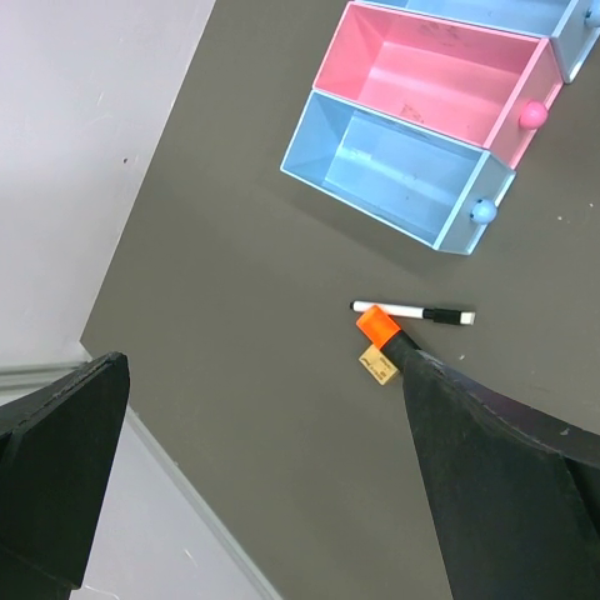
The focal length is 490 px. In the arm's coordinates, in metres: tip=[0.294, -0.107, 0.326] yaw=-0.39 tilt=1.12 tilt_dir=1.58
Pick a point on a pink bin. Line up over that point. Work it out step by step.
Pink bin: pixel (474, 84)
Where the gripper would land: (514, 356)
Offset right in the image ≈ -0.013 m
Offset up in the image ≈ 0.225 m
Image right, in the arm's axes = (cos(yaw), sin(yaw)) = (cos(-0.39), sin(-0.39)) = (0.925, -0.380)
Image up, in the arm's axes = (-sin(yaw), cos(yaw)) = (0.380, 0.925)
Move = offset right × image right + offset up × image up = -0.013 × (0.925, -0.380) + 0.225 × (0.380, 0.925) = (0.073, 0.213) m
New position = tip + move = (0.294, -0.107) + (0.073, 0.213) = (0.367, 0.106) m
Distance to move = √(0.073² + 0.213²) = 0.225 m
Lined up before moving (within 0.02 m)? 0.225 ≥ 0.02, so no
